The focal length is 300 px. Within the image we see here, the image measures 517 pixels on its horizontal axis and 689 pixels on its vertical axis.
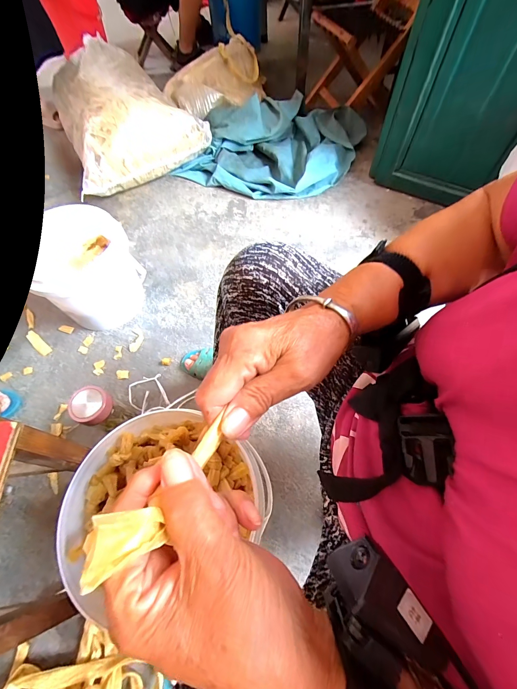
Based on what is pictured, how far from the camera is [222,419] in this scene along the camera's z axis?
0.577 ft

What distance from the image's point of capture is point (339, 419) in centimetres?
32.7

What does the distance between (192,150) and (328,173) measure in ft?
1.66

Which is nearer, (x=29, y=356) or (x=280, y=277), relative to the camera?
(x=280, y=277)

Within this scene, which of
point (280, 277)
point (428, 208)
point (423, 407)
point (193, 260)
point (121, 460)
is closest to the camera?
point (423, 407)

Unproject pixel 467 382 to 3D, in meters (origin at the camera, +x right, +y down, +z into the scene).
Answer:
(0.124, 0.022, 0.178)

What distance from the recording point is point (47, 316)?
0.84 metres

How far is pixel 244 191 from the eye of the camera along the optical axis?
1.08 metres

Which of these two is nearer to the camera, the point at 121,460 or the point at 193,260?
the point at 121,460

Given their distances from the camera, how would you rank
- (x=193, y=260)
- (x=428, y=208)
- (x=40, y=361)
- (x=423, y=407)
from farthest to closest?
(x=428, y=208), (x=193, y=260), (x=40, y=361), (x=423, y=407)

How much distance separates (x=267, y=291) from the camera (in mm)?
334

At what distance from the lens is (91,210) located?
0.75 meters

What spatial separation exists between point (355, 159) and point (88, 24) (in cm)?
133.4

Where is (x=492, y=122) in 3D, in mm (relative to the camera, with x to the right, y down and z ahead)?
(669, -633, 857)

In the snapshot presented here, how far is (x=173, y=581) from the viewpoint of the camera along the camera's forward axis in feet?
0.44

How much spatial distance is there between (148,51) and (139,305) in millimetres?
1530

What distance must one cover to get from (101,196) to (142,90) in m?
0.36

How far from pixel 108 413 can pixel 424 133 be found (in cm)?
116.9

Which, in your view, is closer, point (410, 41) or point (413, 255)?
point (413, 255)

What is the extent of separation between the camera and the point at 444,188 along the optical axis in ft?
3.30

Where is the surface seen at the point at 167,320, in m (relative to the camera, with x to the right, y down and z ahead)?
(-0.256, -0.068, 0.840)

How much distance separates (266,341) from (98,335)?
77.7 cm

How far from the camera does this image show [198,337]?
0.81 meters
